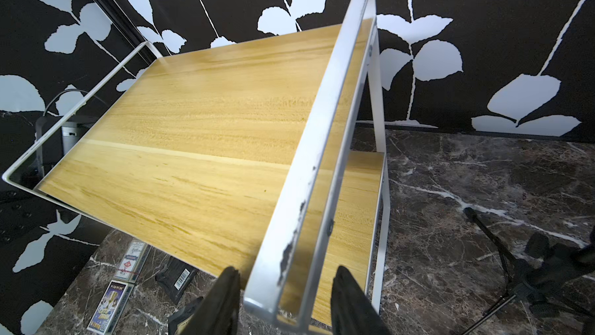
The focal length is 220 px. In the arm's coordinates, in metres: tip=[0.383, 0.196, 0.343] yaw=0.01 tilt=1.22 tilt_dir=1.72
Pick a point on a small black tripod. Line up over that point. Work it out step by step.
Small black tripod: at (533, 284)
Where the gripper would land: (284, 274)
Offset right in the picture ≈ 0.199 m
Offset up in the picture ≈ 0.035 m (measured in the arm's xy plane; from this camera angle, the point appears below the landing spot)
Picture right, in the arm's axes = (cos(yaw), sin(yaw)) = (cos(0.01), sin(0.01)) = (1.000, 0.010)
Picture up, in the arm's axes = (-sin(yaw), cos(yaw)) = (-0.010, 1.000)
Move = offset right · picture right + offset up · picture up = 0.199 · (1.000, 0.010) + 0.035 · (-0.010, 1.000) = (0.199, 0.037) m
Goal = tip + move = (0.383, 0.196) + (0.199, 0.037) = (0.582, 0.233) m
Length of the move = √(0.199² + 0.037²) = 0.202 m
Lined up before moving (within 0.02 m)? 0.202 ≥ 0.02, so no
